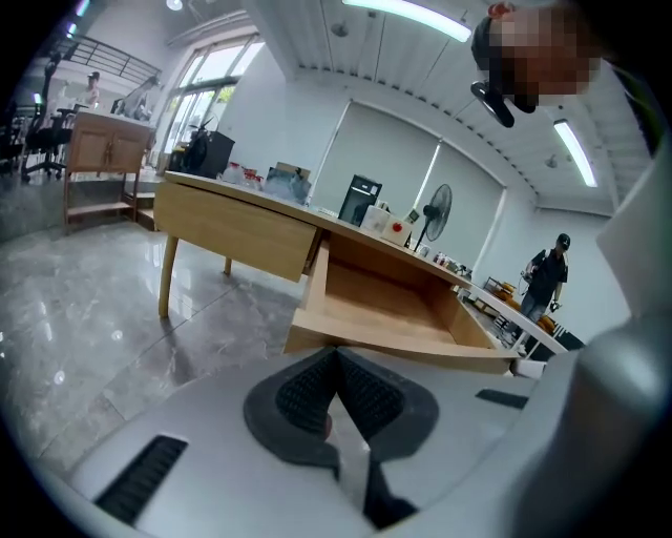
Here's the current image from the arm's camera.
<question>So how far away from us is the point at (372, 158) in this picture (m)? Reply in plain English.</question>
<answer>2.41 m or so.</answer>
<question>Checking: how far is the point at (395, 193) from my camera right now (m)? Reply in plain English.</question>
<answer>I'd say 2.57 m.</answer>
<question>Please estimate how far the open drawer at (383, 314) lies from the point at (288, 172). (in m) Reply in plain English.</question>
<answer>Straight line: 2.25 m.</answer>
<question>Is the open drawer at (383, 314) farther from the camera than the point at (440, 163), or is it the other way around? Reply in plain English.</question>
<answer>Looks like the point at (440, 163).</answer>
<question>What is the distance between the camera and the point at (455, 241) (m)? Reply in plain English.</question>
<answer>Maybe 2.68 m.</answer>
